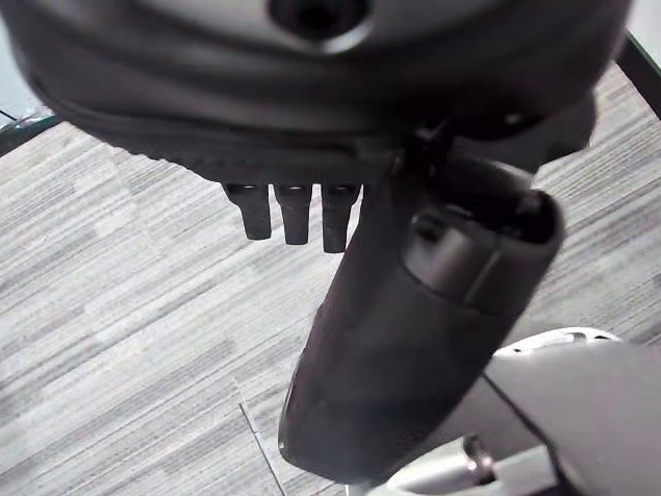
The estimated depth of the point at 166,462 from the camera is 56 centimetres.
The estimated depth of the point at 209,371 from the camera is 59 centimetres.
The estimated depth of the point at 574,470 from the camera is 7 centimetres.
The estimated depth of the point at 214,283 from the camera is 63 centimetres.
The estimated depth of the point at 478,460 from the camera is 7 centimetres.
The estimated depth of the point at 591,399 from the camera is 11 centimetres.
